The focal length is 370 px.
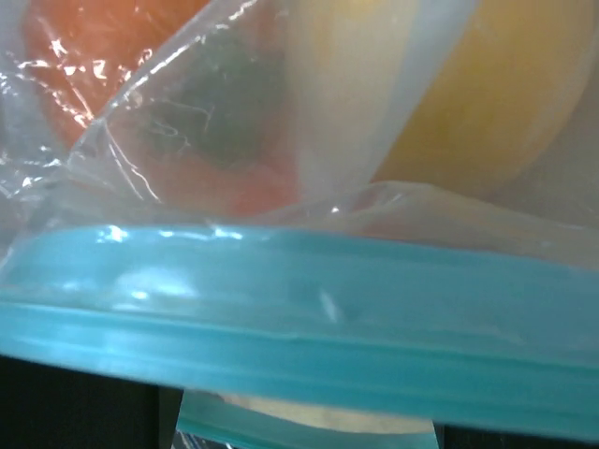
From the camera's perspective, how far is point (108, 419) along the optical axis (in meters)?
0.077

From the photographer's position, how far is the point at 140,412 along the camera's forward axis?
92 mm

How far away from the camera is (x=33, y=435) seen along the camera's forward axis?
0.198 ft

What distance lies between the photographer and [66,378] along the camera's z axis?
64mm

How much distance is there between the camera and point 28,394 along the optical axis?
0.186 ft
